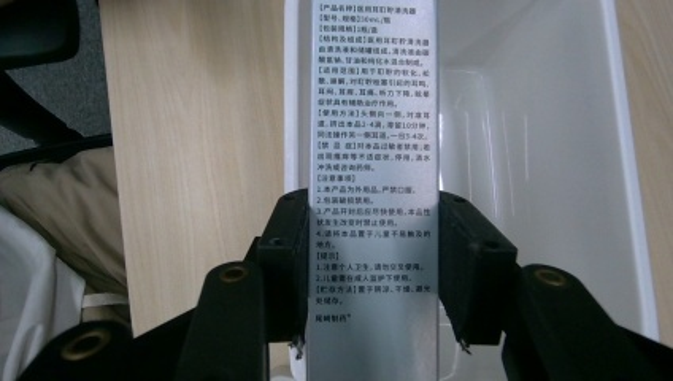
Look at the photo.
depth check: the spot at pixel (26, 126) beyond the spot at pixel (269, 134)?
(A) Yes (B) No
A
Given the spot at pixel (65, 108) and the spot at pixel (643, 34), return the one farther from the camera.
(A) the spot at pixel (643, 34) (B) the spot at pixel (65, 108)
B
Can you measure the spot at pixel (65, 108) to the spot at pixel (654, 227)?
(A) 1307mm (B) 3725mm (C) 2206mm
A
